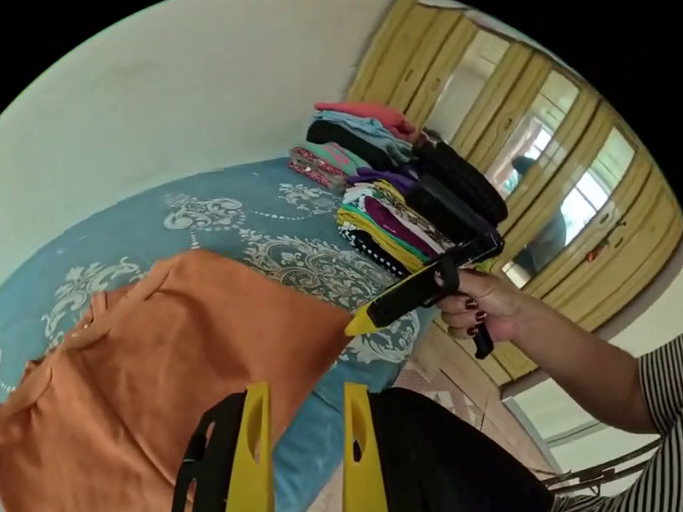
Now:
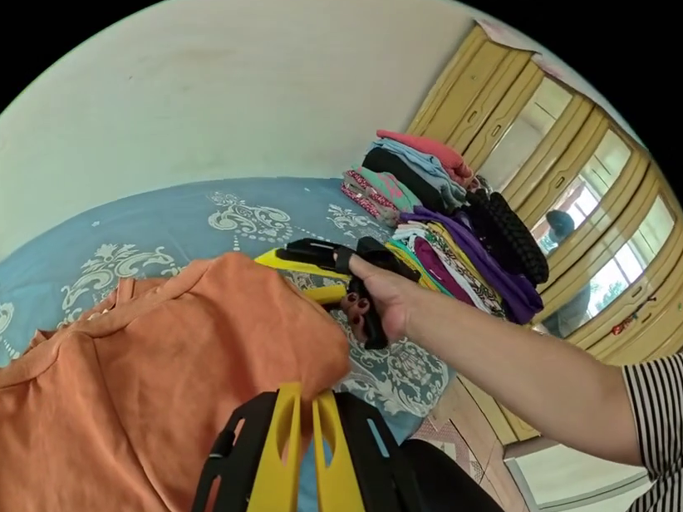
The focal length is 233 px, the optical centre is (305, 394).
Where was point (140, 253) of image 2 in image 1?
[106, 268]
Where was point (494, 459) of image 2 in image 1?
[492, 401]
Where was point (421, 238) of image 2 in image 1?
[370, 197]
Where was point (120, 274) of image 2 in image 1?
[92, 291]
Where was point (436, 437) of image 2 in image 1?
[428, 388]
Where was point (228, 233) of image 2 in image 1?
[184, 230]
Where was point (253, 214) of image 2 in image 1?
[205, 208]
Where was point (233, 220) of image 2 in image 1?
[187, 217]
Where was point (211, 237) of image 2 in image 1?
[170, 237]
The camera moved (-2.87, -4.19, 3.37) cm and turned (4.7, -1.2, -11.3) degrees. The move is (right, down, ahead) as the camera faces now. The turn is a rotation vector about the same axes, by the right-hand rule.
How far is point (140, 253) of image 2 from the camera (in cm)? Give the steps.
Match in image 1: (106, 268)
Lens distortion: too large to triangulate
Depth ≈ 49.0 cm
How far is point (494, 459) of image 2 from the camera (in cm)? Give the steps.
Match in image 1: (492, 401)
Lens distortion: too large to triangulate
Depth ≈ 160.8 cm
